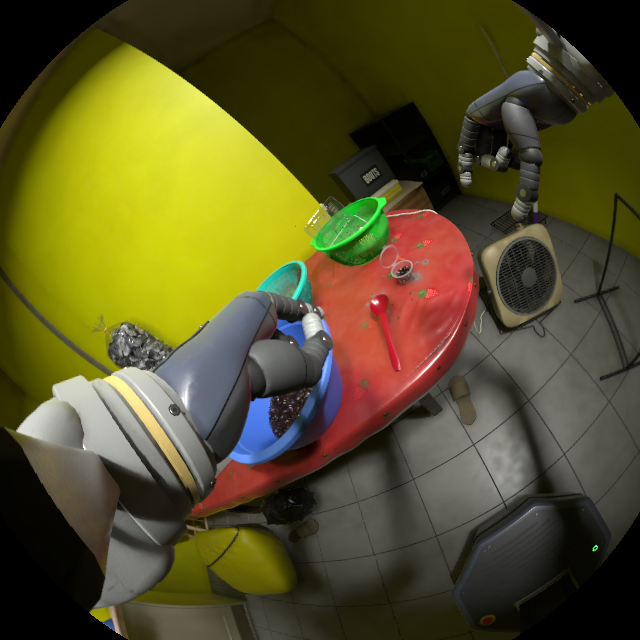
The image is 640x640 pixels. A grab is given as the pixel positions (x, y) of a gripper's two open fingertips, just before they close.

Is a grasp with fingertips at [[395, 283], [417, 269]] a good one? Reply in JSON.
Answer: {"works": true}

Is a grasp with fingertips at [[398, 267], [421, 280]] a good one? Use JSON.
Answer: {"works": true}

